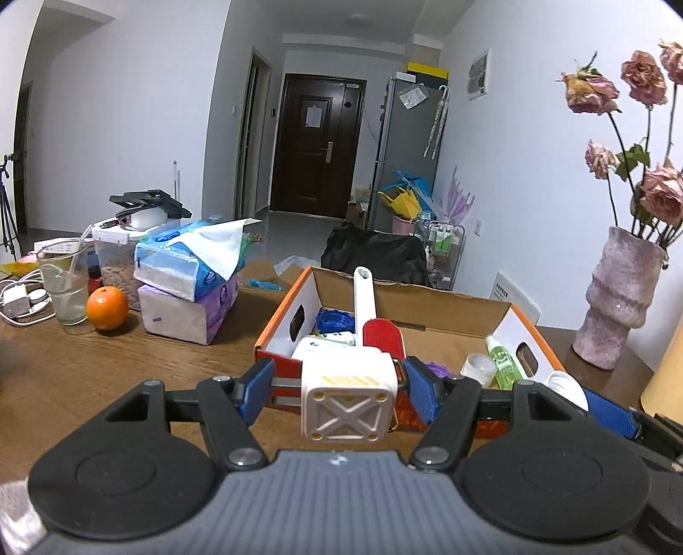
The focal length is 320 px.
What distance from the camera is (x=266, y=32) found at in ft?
9.143

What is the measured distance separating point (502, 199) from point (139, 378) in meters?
1.637

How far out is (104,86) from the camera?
75.94 inches

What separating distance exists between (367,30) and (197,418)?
4444 mm

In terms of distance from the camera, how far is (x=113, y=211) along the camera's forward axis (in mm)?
2403

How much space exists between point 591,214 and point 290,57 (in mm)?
4463

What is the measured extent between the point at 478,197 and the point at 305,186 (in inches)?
125.17

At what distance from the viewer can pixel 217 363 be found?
34.4cm

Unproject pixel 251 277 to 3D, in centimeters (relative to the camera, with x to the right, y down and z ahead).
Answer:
(-51.8, -4.5, 182.0)

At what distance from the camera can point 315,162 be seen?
434.2 cm

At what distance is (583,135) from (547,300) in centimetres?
61.5

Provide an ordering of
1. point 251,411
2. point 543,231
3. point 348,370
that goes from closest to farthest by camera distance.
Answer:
point 251,411, point 348,370, point 543,231

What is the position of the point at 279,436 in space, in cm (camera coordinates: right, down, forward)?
(-5.6, 13.8, 26.5)

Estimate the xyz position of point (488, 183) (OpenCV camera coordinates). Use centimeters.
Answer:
(83.4, -57.1, 160.5)

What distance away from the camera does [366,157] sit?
4.308 meters

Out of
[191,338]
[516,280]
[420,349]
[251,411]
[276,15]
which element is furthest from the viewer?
[276,15]

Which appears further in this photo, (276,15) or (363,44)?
(363,44)

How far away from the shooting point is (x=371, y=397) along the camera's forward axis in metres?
0.120

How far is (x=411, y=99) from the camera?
2473 millimetres

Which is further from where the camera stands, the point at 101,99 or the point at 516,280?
the point at 101,99

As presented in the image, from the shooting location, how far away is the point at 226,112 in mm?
2492

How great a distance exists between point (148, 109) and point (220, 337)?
108.13 inches

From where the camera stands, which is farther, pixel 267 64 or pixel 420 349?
pixel 267 64
